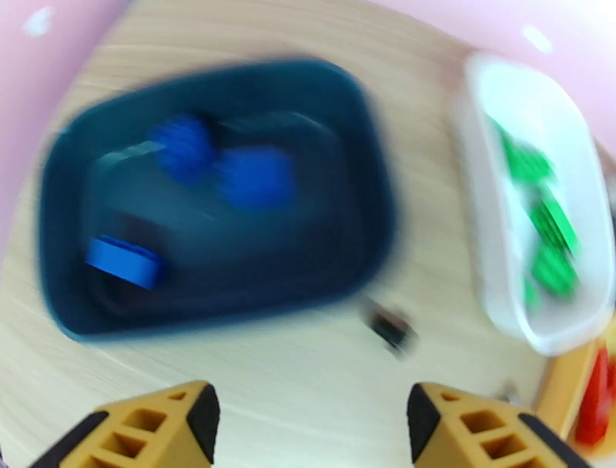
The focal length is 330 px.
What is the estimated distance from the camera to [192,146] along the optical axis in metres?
0.198

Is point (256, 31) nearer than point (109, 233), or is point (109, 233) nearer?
point (109, 233)

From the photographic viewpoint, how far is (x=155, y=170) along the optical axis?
23.2 centimetres

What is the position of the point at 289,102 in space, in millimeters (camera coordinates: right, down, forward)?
(-16, -105, 231)

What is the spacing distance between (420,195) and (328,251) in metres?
0.091

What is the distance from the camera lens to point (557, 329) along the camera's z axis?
20.3 cm

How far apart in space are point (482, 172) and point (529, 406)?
241 millimetres

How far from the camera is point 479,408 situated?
69mm

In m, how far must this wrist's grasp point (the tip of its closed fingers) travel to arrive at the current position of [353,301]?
0.083

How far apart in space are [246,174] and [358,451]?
228 mm

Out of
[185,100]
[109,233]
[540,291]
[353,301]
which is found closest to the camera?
[353,301]

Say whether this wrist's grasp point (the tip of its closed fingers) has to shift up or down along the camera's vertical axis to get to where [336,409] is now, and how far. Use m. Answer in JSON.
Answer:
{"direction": "down", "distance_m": 0.080}

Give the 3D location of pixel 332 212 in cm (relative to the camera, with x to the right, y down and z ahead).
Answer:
(1.6, -2.1, 24.0)

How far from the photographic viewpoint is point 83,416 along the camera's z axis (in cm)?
19.5

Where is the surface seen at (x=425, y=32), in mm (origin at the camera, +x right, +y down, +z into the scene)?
(129, -233, 287)

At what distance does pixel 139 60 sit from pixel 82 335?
26.1 centimetres

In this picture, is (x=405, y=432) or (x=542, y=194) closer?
(x=405, y=432)

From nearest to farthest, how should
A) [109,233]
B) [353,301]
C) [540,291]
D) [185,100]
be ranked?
[353,301] < [185,100] < [109,233] < [540,291]

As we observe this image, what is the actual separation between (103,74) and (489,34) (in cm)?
42.5

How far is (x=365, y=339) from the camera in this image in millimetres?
232

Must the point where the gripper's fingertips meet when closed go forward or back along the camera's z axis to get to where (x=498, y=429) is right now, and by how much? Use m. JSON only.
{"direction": "back", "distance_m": 0.032}

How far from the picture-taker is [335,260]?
234 mm

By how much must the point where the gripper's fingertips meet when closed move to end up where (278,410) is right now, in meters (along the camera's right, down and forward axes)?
(-0.026, 0.079, 0.127)

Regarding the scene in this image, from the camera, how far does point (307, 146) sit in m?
0.245

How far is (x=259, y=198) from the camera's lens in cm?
21.2

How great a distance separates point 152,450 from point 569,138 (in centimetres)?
39.7
